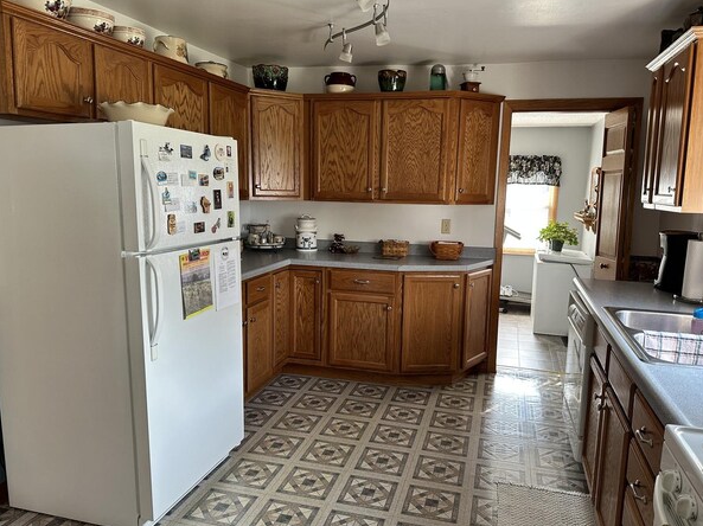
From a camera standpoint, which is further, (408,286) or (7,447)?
(408,286)

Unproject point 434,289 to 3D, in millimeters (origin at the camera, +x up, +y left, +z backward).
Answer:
(-183, -569, -3673)

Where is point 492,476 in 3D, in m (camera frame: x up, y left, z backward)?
(-1.05, -0.69, -2.62)

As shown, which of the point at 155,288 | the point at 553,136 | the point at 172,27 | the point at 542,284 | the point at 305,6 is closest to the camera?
the point at 155,288

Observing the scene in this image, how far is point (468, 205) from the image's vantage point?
13.2 ft

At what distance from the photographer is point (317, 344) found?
12.8 feet

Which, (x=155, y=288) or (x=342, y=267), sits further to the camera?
(x=342, y=267)

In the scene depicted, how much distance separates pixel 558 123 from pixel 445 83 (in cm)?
299

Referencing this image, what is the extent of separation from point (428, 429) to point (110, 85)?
2.45 meters

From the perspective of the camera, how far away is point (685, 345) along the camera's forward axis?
201 centimetres

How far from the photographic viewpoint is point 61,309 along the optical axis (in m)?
2.10

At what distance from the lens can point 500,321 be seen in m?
5.76

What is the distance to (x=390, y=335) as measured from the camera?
3.74m

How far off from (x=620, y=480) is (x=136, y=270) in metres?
1.83

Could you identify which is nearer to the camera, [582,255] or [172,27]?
[172,27]

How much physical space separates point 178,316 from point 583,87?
3155 mm

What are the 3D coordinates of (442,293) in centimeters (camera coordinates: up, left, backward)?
(-21, -63, -368)

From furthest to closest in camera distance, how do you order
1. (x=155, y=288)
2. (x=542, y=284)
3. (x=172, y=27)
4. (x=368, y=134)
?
1. (x=542, y=284)
2. (x=368, y=134)
3. (x=172, y=27)
4. (x=155, y=288)

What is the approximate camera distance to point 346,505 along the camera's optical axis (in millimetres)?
2377

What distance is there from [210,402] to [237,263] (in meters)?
0.67

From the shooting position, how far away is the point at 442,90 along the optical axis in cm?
374

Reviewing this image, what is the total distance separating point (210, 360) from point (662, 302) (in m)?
2.14

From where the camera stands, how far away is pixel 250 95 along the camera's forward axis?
3.78m
